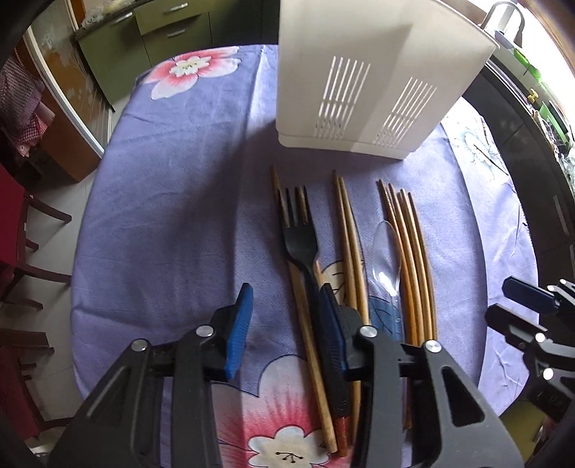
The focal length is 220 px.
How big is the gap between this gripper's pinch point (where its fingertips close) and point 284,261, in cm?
2.9

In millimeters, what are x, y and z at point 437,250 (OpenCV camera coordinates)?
(137, 13, 165)

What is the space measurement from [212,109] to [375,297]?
233 mm

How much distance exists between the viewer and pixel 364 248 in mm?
161

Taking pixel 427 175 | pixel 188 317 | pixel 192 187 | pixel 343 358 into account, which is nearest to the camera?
pixel 343 358

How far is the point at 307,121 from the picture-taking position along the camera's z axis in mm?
151

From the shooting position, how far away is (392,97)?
4.62 inches

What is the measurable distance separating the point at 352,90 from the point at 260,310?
0.160 metres

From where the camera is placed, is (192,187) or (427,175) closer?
(192,187)

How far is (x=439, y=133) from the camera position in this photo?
0.212 metres

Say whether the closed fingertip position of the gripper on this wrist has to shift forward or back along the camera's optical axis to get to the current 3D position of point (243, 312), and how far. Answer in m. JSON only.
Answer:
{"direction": "back", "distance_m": 0.035}

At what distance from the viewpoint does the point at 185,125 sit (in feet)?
0.617

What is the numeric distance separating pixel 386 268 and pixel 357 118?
11.6 cm

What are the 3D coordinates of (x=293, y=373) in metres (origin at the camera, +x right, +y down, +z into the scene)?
(0.006, 0.093, 0.130)

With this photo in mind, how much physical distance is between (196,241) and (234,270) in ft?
0.118

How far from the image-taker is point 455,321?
0.146 m

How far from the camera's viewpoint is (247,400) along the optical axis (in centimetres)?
12.1

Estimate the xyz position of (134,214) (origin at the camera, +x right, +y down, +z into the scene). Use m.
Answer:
(-0.128, -0.018, 0.156)

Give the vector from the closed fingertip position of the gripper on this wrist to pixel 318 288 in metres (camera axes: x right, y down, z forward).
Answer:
(0.022, 0.000, 0.012)

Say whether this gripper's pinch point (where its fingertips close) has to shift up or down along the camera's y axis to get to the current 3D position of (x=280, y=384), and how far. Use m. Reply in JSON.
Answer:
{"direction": "down", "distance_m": 0.066}

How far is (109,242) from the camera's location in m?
0.147

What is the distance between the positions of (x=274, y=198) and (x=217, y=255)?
2.37 inches

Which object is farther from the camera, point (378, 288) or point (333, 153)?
point (333, 153)

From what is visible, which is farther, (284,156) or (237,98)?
(237,98)

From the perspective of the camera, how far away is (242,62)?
23.2cm

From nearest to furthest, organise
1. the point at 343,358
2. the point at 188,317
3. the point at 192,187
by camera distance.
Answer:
the point at 343,358, the point at 188,317, the point at 192,187

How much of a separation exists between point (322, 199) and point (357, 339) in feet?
0.386
